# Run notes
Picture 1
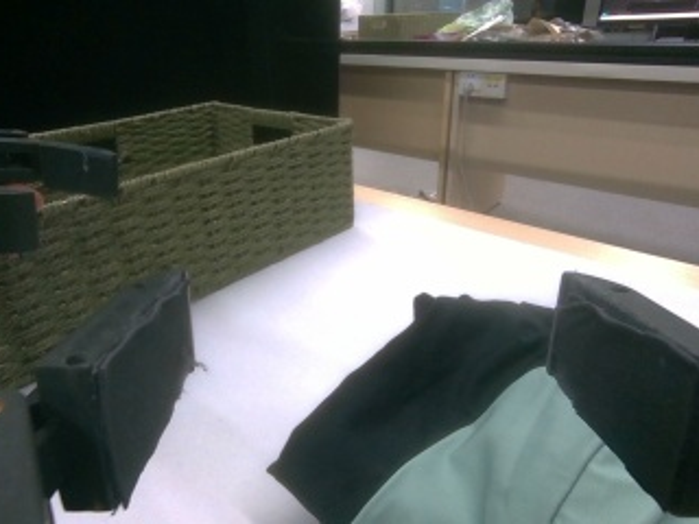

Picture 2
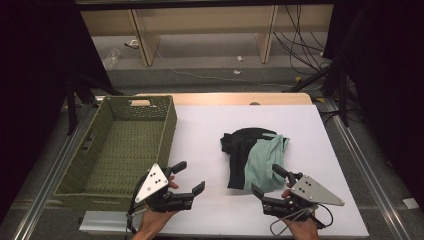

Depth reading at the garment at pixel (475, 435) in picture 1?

233mm from the camera.

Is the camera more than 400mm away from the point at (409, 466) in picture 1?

no

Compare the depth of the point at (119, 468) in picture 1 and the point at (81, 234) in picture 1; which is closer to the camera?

Pretty sure it's the point at (119, 468) in picture 1.

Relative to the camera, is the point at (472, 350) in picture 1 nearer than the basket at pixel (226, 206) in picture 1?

yes

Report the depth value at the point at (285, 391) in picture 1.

I'd say 320mm.

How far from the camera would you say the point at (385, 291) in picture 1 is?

I'd estimate 434mm.

